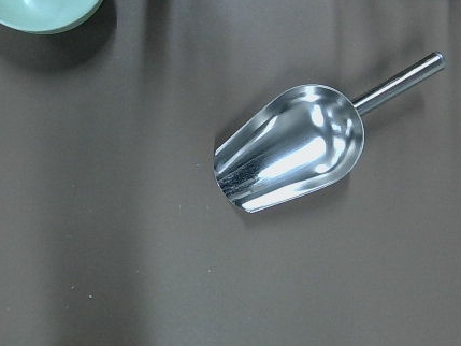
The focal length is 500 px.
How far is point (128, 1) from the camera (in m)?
0.50
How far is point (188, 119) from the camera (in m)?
0.50
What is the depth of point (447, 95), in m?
0.51
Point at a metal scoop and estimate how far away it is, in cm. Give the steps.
Position in the image: (303, 141)
Endpoints: (315, 85), (351, 169)
Span in pixels = √((351 − 315)² + (169 − 85)²) = 91 px
True span ≈ 8.5 cm
Depth = focal length × true span ÷ span in pixels = 500 × 8.5 ÷ 91 = 46.7 cm
